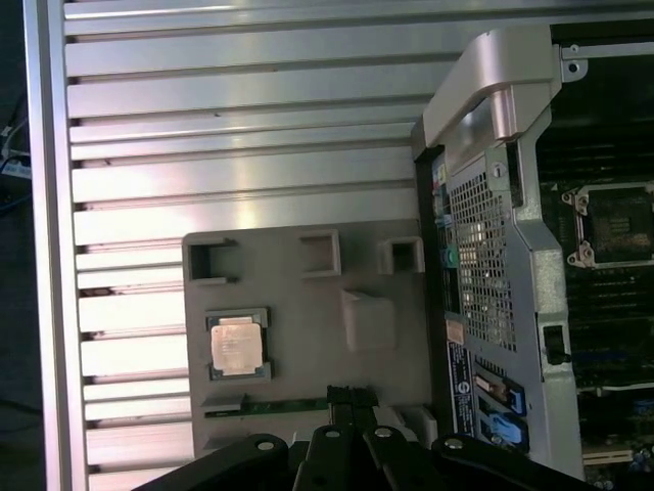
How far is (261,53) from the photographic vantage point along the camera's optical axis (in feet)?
1.246

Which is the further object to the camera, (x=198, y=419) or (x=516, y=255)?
(x=198, y=419)

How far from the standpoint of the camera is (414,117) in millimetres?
380

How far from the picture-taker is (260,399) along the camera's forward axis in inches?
14.21

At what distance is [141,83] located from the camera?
14.81 inches

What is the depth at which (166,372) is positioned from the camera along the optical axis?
36.6 cm

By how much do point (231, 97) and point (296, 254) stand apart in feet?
0.524

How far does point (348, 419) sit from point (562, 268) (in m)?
0.143

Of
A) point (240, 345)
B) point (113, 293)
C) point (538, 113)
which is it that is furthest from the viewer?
point (113, 293)

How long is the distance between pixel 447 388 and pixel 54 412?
353 millimetres

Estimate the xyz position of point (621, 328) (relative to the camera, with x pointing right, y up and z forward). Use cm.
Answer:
(26.4, -7.0, 35.7)

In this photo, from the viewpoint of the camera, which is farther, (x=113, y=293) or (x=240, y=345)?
(x=113, y=293)

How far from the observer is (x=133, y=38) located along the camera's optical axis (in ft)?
1.240

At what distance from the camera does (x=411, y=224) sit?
0.371 metres

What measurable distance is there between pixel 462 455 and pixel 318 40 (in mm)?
378

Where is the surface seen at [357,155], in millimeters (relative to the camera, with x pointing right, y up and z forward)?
(28, 88, 378)

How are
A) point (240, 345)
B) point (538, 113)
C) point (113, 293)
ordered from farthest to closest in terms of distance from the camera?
point (113, 293) → point (240, 345) → point (538, 113)

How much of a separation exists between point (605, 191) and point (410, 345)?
0.224 m

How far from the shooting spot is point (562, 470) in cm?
20.2

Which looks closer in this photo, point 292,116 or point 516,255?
point 516,255

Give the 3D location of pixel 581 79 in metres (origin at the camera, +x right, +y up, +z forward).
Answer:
(0.138, 0.092, 0.216)

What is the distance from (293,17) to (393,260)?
24.9 cm

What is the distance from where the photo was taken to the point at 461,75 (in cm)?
24.0
